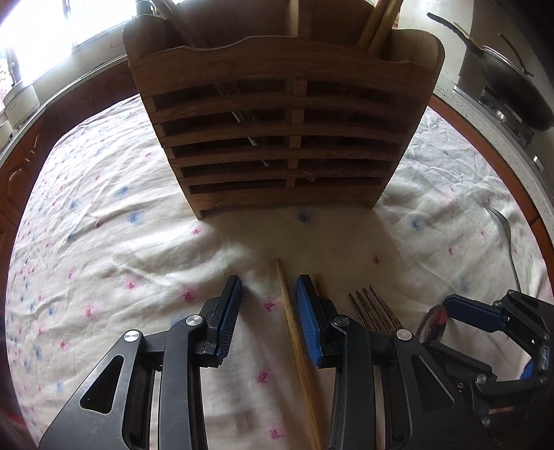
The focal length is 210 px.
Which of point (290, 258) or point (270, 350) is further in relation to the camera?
point (290, 258)

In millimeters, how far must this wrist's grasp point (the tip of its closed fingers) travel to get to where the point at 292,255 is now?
24

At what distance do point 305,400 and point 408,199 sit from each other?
177mm

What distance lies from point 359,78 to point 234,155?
0.074 m

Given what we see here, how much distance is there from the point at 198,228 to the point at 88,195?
148mm

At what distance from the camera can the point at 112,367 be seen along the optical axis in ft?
0.155

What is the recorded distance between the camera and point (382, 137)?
10.0 cm

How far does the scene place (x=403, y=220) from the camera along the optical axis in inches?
5.87

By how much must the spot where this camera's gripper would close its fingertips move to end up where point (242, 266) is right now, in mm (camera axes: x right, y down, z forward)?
(-14, -10, 0)

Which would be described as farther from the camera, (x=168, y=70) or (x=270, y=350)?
(x=270, y=350)

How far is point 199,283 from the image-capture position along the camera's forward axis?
4.89 inches

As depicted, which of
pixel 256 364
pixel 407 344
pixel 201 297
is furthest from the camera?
pixel 201 297

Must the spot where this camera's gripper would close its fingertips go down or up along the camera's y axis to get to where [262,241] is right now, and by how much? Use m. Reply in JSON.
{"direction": "up", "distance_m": 0.026}

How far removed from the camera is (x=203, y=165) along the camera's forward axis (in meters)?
0.117

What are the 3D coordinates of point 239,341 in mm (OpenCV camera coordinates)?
(-15, 63, 106)

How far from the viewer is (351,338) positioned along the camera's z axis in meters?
0.068

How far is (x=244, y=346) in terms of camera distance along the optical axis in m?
0.105

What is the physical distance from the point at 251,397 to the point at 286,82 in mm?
155

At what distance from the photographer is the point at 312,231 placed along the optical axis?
0.144m

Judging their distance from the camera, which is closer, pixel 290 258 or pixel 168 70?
pixel 168 70

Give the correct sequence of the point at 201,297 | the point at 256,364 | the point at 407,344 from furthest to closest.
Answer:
the point at 201,297
the point at 256,364
the point at 407,344

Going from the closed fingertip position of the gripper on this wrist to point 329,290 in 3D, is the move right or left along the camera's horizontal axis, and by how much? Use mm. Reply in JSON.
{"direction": "right", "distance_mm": 38}

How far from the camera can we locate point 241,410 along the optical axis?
0.276 ft

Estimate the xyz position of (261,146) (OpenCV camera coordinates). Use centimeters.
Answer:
(-0.3, -4.2, 10.6)

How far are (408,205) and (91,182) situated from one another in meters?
0.326

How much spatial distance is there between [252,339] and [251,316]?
1.3cm

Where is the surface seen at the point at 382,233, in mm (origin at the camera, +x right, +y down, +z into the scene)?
(86, 5, 143)
